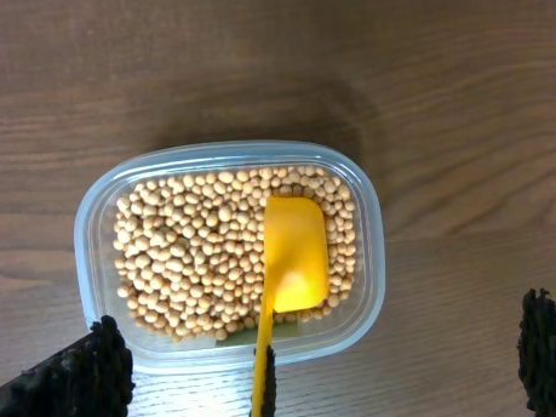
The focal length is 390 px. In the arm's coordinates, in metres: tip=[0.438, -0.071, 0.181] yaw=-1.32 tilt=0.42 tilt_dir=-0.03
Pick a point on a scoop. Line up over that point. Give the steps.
Scoop: at (296, 236)
Spot straight below the gripper: (283, 265)
Gap right in the image ≈ 0.007 m
Gap up in the image ≈ 0.015 m
Image right, in the arm's axes = (cos(yaw), sin(yaw)) = (cos(-1.32), sin(-1.32)) = (0.248, -0.969)
Image up, in the arm's axes = (-sin(yaw), cos(yaw)) = (0.969, 0.248)
Move = gap right × image right + gap up × image up = 0.007 × (0.248, -0.969) + 0.015 × (0.969, 0.248) = (0.016, -0.003) m
Goal = tip + move = (0.438, -0.071) + (0.016, -0.003) = (0.454, -0.074) m
Distance to move = √(0.016² + (-0.003)²) = 0.016 m
Lined up before the move (within 0.02 m)? 0.016 < 0.02, so yes
